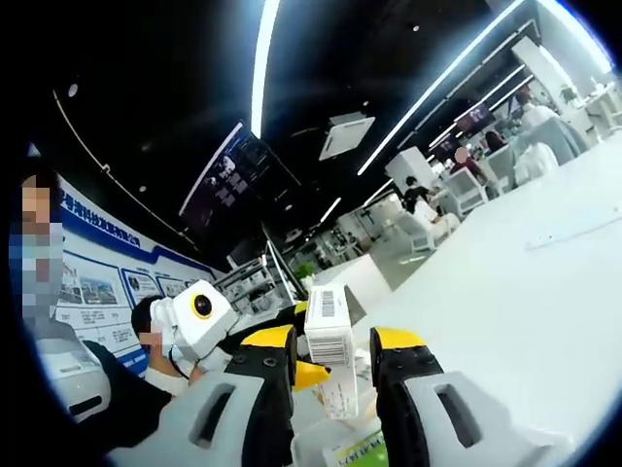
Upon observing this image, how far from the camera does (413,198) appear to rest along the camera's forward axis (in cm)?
255.3

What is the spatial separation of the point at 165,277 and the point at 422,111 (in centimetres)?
581.6

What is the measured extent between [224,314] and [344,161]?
180.57 inches

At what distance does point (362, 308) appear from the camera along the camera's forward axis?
2.020 metres

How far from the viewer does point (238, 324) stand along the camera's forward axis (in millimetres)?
201

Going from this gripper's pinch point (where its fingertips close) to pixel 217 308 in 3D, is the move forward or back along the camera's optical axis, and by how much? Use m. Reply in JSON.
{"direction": "forward", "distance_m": 0.054}

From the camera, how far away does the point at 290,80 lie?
5.902ft

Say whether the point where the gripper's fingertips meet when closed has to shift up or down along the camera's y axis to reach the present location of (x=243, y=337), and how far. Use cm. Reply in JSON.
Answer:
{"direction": "down", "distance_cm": 5.0}

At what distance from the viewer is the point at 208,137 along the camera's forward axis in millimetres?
1889

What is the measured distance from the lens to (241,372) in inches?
2.38

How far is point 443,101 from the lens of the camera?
372.5 centimetres

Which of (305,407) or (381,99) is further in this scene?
(381,99)

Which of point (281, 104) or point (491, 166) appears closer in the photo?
point (491, 166)

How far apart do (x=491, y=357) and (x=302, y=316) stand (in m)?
0.235

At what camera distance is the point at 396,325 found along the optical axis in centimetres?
45.4

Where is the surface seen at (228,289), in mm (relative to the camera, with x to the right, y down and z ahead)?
(-2347, 1171, 4149)

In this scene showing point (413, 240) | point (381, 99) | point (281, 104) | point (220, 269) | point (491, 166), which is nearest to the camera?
point (491, 166)

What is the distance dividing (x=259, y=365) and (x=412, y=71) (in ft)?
12.918

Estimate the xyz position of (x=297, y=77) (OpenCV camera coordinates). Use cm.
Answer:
(-39.7, -183.2, 181.0)

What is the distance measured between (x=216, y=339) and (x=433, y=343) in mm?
336

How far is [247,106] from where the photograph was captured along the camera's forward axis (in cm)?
165.9

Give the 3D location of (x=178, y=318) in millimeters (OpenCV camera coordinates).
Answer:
(-146, 77, 144)

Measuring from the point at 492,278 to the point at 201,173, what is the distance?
1037 millimetres

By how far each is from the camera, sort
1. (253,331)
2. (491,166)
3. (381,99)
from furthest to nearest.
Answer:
(381,99) → (491,166) → (253,331)

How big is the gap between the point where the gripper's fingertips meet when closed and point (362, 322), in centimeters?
51.8

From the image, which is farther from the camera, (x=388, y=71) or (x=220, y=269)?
(x=220, y=269)

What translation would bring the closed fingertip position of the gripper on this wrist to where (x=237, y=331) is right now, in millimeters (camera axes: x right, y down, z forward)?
(-112, 44, 58)
